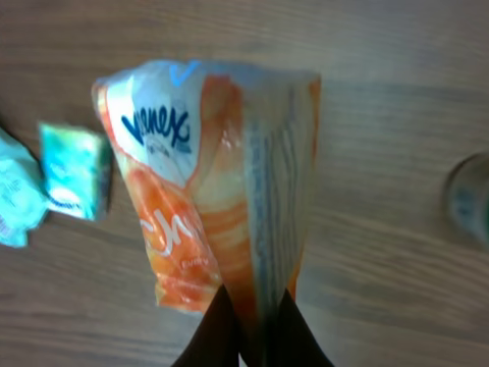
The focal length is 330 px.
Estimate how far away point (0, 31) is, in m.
0.289
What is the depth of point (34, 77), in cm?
29.1
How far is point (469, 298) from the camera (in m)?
0.275
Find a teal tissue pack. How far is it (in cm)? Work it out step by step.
Pixel: (75, 159)
Edge pixels: (69, 214), (77, 127)
Apparent span = sqrt((77 - 69)**2 + (214 - 127)**2) = 87 px
True span ~ 7.4 cm
Distance = focal length * true span / apparent span = 330 * 7.4 / 87 = 28.1 cm
